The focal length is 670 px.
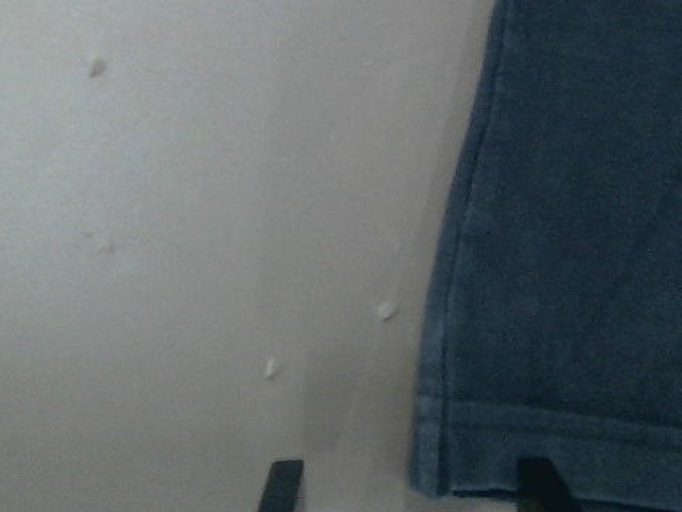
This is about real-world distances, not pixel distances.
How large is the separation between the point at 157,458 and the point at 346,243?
0.225 feet

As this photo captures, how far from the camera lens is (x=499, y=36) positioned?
0.589ft

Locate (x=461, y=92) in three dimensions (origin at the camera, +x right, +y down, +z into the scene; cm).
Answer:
(3.2, -4.4, 17.8)

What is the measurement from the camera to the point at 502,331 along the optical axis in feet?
0.58

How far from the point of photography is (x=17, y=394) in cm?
15.5

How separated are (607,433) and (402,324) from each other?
0.211ft

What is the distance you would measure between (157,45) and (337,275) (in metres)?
0.07

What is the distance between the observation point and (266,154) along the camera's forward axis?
167 mm

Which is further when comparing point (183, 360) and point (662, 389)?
point (662, 389)

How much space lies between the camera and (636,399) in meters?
0.18

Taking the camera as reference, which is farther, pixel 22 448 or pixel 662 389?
pixel 662 389

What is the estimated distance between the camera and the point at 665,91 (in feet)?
0.62

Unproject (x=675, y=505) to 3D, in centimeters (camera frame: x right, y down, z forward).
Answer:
(9.2, 6.9, 18.2)

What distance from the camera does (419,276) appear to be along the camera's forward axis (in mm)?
175

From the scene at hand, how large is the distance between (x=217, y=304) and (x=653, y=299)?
11.9 cm

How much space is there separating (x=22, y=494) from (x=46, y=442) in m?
0.01

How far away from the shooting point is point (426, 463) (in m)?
0.17

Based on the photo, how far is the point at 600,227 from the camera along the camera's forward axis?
7.19 inches

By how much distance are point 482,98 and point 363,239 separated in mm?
50

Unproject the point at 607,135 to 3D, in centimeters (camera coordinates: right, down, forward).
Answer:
(7.4, -3.4, 18.4)
